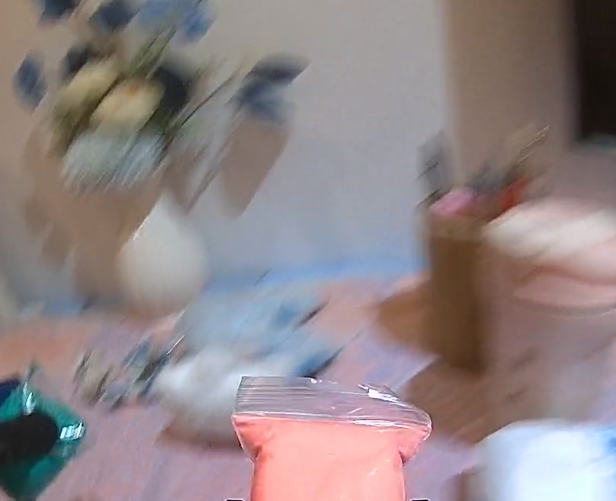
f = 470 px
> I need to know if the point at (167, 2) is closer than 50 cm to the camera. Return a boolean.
true
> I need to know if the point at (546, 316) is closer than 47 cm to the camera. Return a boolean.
true
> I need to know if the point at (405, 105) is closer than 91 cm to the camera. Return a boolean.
true
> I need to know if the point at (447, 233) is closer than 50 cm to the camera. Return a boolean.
true
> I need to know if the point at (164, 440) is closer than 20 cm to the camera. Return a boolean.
false
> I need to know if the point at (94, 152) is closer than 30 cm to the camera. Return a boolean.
false
